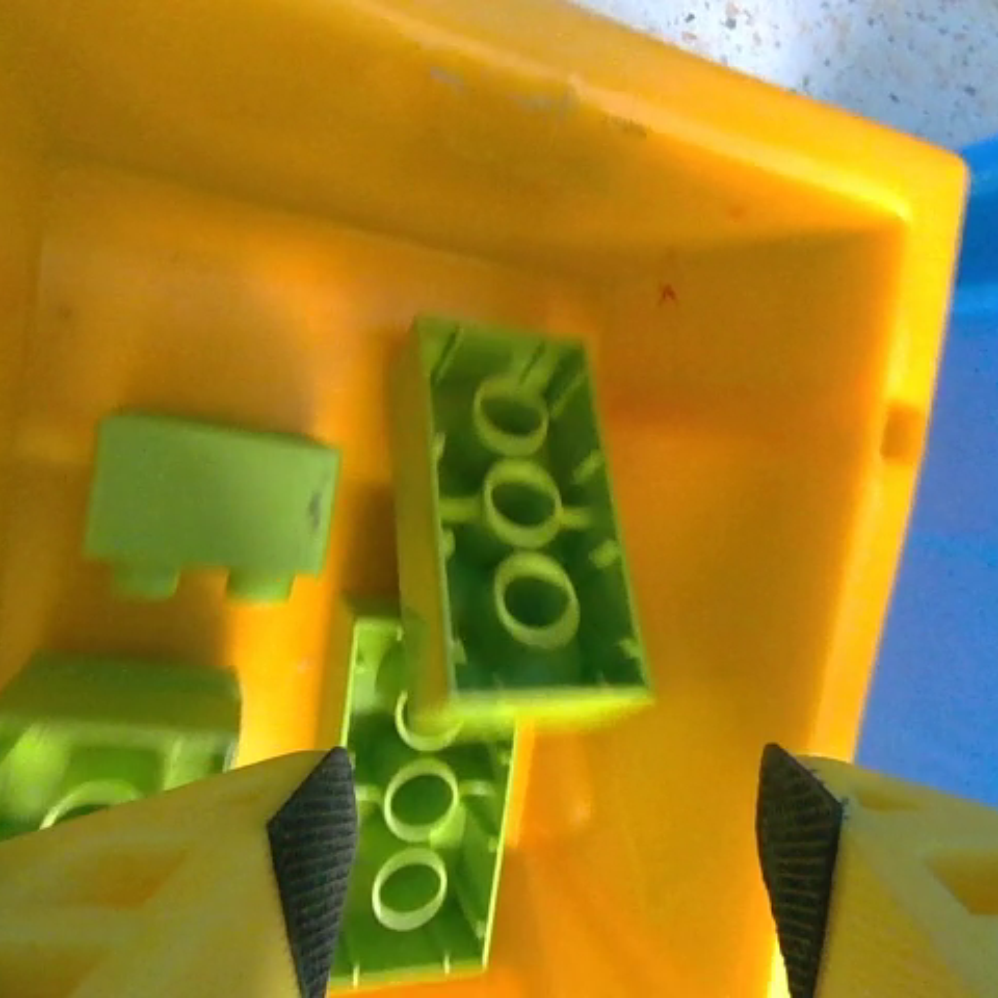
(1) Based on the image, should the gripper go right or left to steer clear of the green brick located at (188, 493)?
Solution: right
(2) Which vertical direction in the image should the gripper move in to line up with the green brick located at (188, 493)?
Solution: up
